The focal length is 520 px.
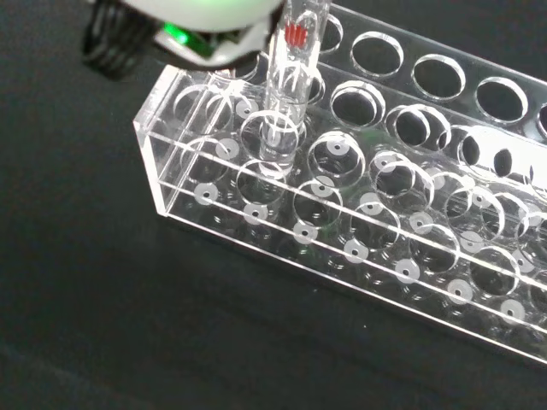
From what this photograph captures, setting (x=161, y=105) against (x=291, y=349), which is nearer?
(x=161, y=105)

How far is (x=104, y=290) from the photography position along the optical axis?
0.217m

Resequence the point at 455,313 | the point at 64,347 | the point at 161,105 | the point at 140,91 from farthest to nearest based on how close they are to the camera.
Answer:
the point at 140,91 → the point at 455,313 → the point at 64,347 → the point at 161,105

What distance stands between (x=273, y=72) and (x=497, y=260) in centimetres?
13.2

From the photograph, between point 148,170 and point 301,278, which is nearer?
point 148,170

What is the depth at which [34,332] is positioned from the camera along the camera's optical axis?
0.682 feet

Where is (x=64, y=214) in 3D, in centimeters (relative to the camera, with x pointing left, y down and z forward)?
(9.2, 0.4, 22.8)

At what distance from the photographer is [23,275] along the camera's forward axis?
0.216 m

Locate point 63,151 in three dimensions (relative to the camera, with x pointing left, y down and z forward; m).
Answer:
(0.097, -0.025, 0.240)

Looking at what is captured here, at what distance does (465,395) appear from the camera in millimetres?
217

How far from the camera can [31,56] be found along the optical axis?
0.846 feet

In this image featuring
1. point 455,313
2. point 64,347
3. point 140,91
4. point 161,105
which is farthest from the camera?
point 140,91

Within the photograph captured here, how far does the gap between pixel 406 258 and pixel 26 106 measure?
0.189m

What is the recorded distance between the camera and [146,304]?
0.217 m

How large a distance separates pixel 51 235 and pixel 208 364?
0.086 m

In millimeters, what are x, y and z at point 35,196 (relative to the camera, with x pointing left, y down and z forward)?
(105, -4, 230)

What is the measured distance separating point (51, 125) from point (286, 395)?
161 millimetres

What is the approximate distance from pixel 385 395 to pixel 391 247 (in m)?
0.063

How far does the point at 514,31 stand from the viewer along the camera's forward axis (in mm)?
302

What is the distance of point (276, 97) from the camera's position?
19.9 centimetres

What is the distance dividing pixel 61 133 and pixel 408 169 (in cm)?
16.3

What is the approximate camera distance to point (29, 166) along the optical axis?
0.773ft

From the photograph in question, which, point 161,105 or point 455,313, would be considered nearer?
point 161,105
